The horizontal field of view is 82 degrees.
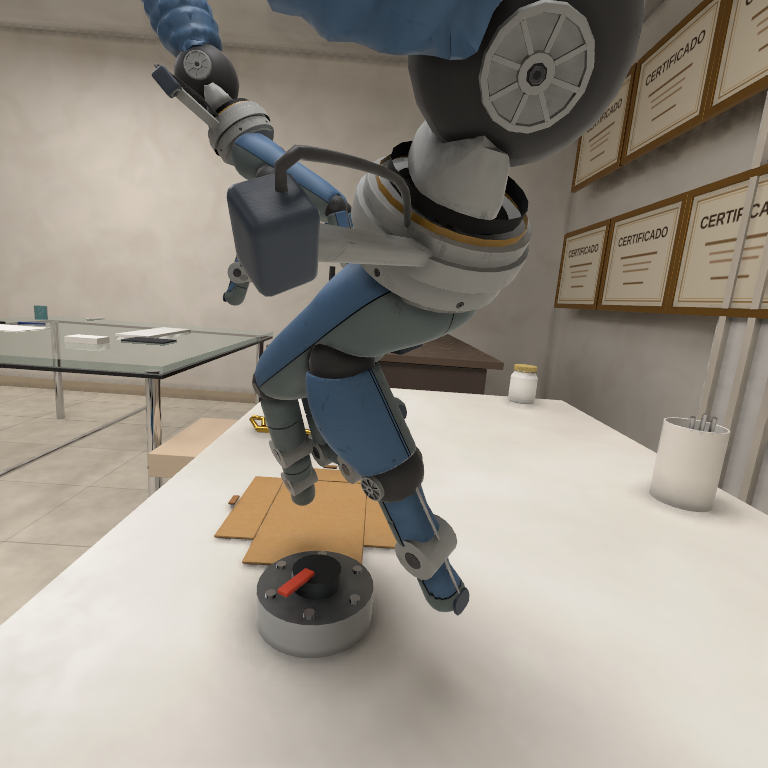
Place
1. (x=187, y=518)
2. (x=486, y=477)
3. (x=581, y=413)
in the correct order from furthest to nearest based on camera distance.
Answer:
(x=581, y=413) → (x=486, y=477) → (x=187, y=518)

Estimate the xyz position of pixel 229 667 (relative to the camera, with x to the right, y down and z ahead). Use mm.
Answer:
(-103, 189, 292)

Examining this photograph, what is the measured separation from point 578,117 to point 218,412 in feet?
12.186

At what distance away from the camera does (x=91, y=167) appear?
11.752 ft

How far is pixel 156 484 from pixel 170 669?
5.100 ft

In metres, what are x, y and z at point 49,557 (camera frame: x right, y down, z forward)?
(-1.211, 0.628, 1.586)

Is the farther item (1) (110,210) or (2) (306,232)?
(1) (110,210)

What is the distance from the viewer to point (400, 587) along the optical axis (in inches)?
15.20

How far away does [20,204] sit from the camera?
3.631 m

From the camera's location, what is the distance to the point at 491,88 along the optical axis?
142 mm

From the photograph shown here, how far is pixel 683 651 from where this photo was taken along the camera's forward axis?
337 mm

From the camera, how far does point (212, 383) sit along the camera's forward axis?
12.909ft

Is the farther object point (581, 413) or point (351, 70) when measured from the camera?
point (351, 70)

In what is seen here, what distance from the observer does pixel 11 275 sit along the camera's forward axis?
12.268 feet

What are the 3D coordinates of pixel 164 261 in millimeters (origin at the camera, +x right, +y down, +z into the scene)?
(-1868, -1043, 3729)

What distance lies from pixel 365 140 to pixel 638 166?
6.643ft

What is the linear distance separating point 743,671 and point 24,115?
505.4 centimetres

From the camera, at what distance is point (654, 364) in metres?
2.431

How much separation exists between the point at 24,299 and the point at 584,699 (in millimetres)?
4849

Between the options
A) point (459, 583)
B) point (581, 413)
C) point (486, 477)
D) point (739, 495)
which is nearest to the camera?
point (459, 583)

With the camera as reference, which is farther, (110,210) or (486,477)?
(110,210)

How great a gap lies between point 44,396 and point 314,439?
428.8cm

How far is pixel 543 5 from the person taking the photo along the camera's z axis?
4.91 inches
